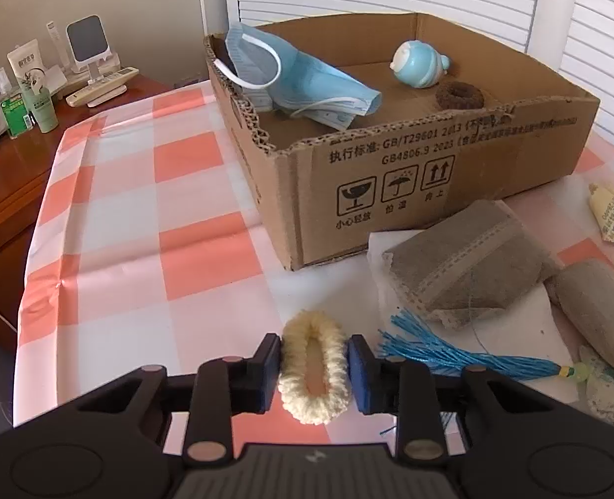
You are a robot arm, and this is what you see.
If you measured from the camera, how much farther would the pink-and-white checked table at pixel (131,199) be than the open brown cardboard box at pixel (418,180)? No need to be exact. 0.07 m farther.
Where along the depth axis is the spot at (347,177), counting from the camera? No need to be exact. Estimated at 0.16 m.
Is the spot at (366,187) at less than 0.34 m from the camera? Yep.
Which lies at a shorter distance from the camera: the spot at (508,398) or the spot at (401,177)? The spot at (508,398), by the look of it.
